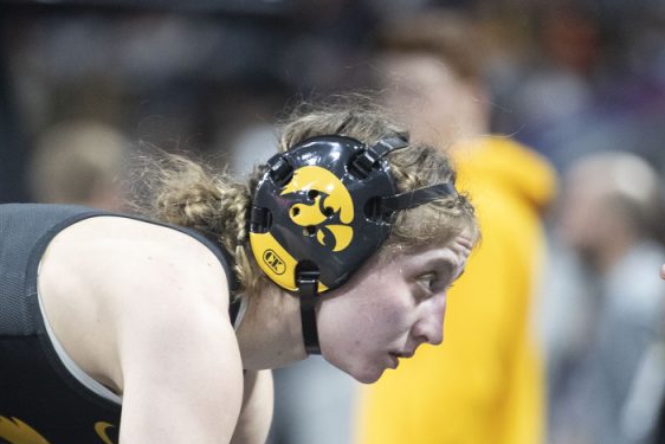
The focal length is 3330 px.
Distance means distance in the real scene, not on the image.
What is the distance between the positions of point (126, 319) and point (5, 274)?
41 centimetres

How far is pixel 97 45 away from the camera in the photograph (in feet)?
68.3

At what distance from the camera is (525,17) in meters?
20.5

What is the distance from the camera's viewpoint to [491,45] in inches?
788

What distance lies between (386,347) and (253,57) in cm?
1534

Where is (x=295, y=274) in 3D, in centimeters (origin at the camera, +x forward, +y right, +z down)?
(545, -6, 9)

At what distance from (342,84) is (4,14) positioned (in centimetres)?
700

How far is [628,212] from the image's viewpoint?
1135 centimetres

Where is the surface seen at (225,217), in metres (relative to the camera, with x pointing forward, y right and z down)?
(5.68, -0.18, -0.01)

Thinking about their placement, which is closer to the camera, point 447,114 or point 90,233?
point 90,233

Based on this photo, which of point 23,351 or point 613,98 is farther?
point 613,98

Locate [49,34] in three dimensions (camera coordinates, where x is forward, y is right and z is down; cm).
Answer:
(2065, -175, -115)

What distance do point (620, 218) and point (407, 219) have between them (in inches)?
232

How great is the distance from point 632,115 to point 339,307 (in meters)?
10.4

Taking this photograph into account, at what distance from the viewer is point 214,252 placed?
5356 mm

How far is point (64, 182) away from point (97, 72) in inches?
374

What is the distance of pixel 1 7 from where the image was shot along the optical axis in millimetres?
10313

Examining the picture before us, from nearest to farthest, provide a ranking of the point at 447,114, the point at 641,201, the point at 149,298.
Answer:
the point at 149,298, the point at 447,114, the point at 641,201

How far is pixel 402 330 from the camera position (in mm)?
5591

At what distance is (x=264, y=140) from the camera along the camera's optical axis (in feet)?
57.8

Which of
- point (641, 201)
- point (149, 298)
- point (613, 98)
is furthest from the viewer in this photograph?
point (613, 98)

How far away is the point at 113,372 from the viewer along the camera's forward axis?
16.8 feet

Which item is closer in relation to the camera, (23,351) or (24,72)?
(23,351)
